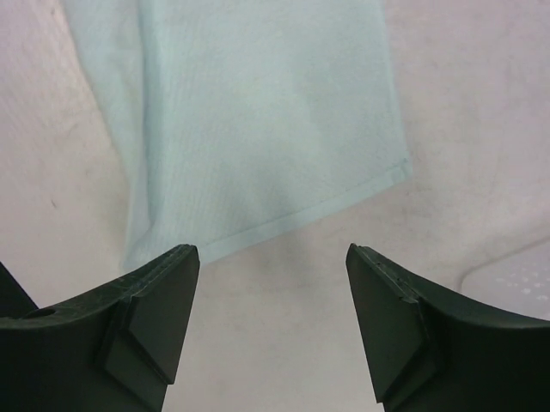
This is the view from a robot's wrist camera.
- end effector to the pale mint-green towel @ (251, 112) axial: 4.4 inches
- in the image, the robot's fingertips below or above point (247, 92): below
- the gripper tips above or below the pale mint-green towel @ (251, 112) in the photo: below
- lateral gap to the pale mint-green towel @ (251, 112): 0.5 inches left
